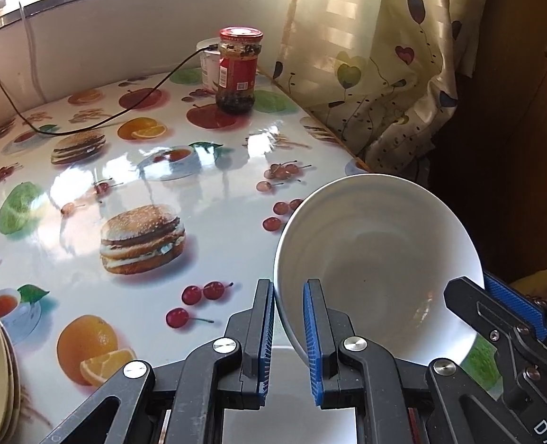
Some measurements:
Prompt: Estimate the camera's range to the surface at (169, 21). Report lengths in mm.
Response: 458 mm

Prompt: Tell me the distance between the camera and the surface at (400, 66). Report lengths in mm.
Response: 535 mm

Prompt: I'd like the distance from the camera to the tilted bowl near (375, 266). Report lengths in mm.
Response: 159 mm

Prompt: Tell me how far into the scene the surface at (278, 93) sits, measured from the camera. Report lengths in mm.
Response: 519 mm

